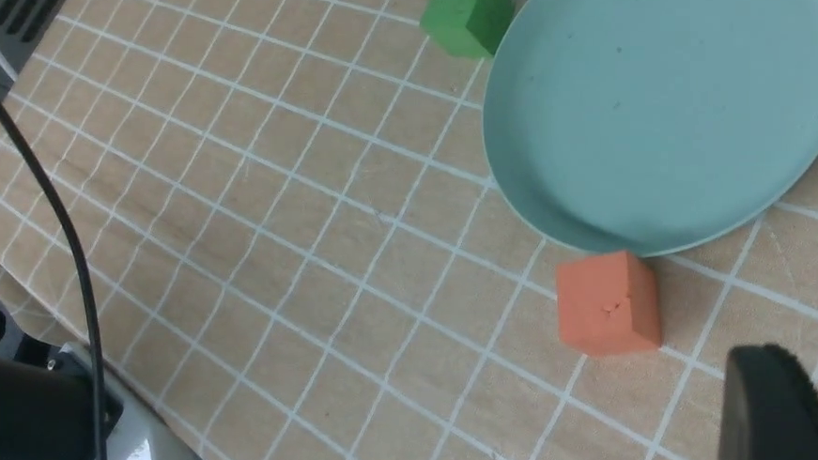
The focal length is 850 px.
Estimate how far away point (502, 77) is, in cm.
46.6
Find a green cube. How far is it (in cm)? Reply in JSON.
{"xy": [471, 8], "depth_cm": 47.0}
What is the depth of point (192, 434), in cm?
49.8
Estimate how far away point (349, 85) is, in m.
0.544
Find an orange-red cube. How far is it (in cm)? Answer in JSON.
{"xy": [609, 323], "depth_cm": 35.9}
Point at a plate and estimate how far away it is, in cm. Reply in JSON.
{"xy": [671, 69], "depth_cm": 42.8}
